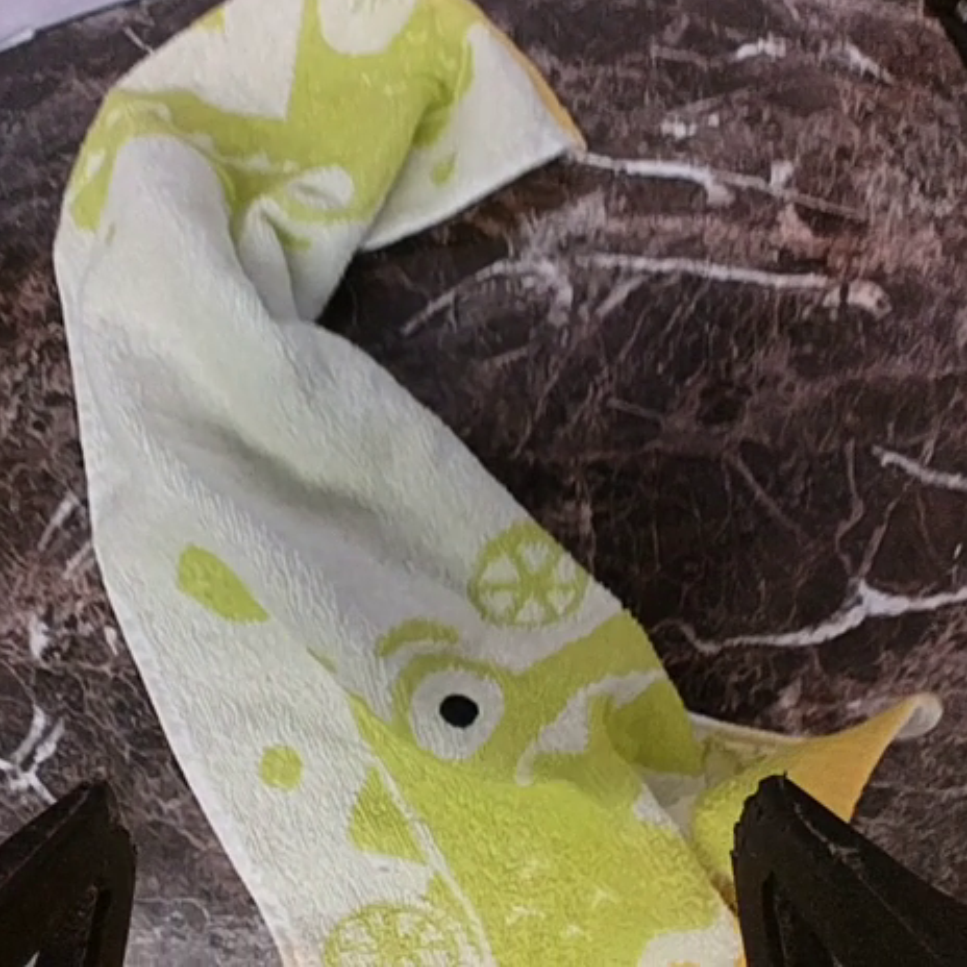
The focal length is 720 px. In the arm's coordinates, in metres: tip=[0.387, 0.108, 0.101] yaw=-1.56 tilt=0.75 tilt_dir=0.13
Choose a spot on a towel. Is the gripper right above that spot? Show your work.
Towel: pixel (442, 753)
Spot straight below the gripper: (465, 774)
Gap right in the image ≈ -0.005 m
Gap up in the image ≈ 0.005 m
Image right, in the arm's axes = (cos(yaw), sin(yaw)) = (cos(-1.56), sin(-1.56)) = (0.011, -1.000)
Image up, in the arm's axes = (-sin(yaw), cos(yaw)) = (1.000, 0.011)
Move = gap right × image right + gap up × image up = -0.005 × (0.011, -1.000) + 0.005 × (1.000, 0.011) = (0.005, 0.005) m
New position = tip + move = (0.387, 0.108) + (0.005, 0.005) = (0.392, 0.113) m
Distance to move = √(0.005² + 0.005²) = 0.007 m
Lined up (within 0.02 m)? 0.007 < 0.02, so yes
